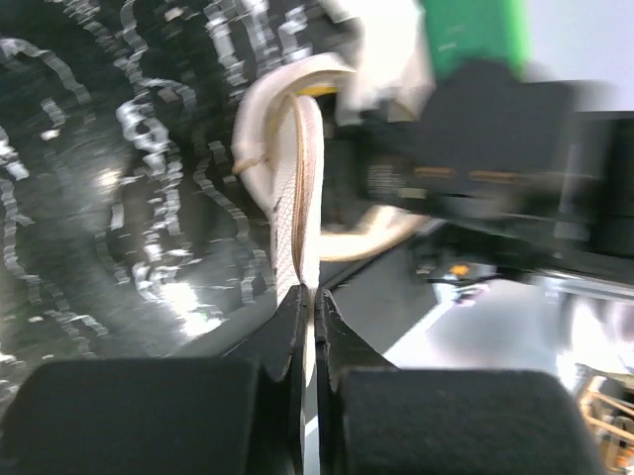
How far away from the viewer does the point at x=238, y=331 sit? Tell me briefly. The depth is 15 inches.
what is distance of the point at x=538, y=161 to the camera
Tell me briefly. The point at x=538, y=161 sits about 5 inches away.
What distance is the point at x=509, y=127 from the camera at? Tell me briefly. About 6 inches.
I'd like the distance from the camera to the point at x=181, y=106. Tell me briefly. 13 inches, roughly.
